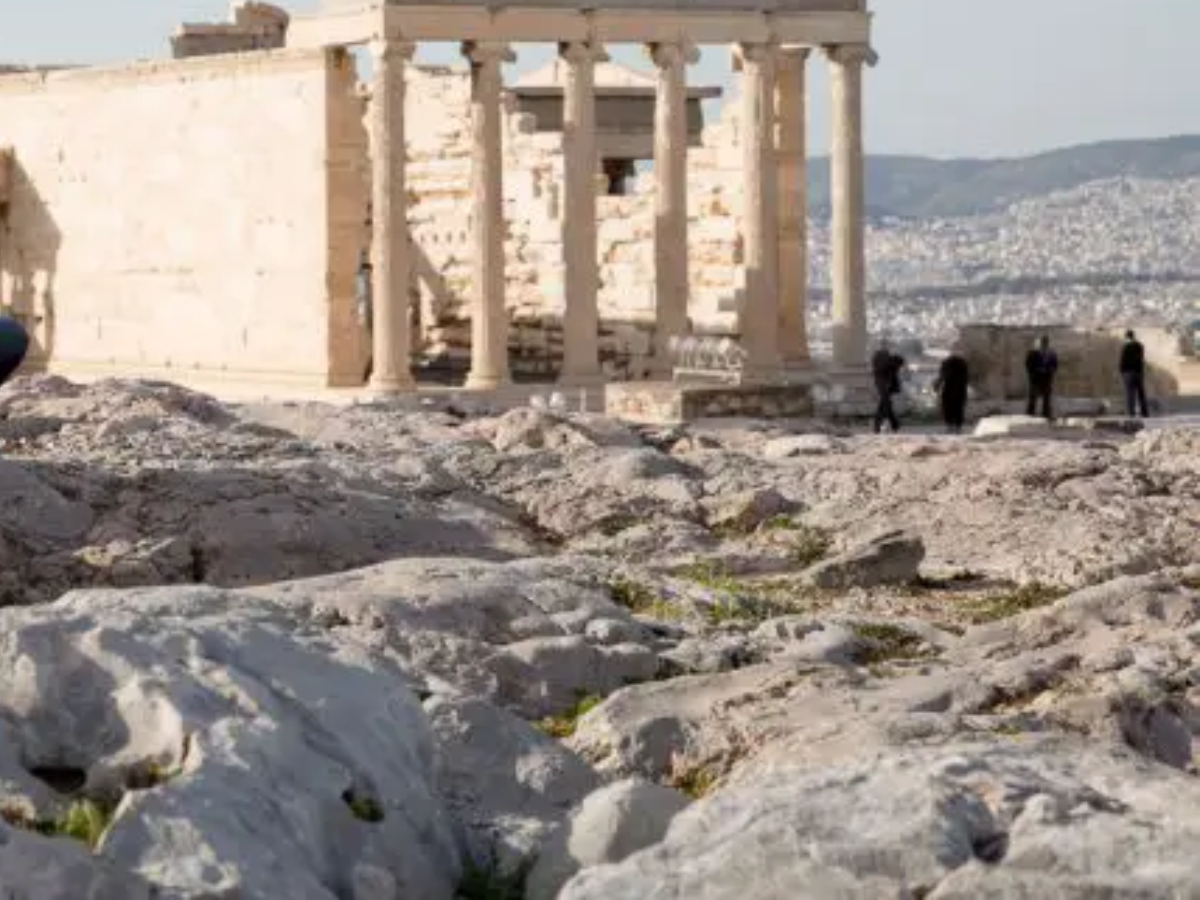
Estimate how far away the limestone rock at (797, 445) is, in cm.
2339.6
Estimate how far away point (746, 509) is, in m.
18.122
